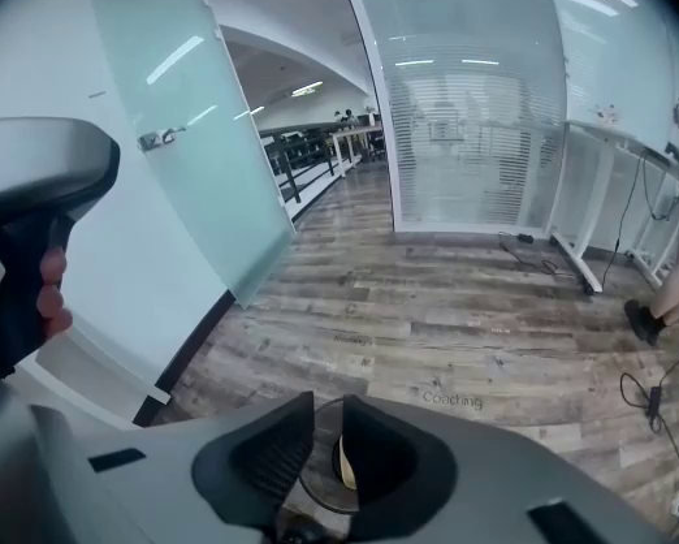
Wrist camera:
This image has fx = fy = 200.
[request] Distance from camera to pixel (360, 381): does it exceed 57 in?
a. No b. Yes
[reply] a
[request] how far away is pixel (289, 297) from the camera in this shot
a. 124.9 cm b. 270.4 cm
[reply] a
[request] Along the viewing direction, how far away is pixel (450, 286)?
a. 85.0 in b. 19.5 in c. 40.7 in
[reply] c
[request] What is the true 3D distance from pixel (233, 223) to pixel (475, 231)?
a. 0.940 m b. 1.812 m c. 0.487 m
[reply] b
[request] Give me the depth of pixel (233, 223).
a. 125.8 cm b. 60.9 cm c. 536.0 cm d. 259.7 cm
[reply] a
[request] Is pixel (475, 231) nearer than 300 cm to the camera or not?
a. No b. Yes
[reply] b
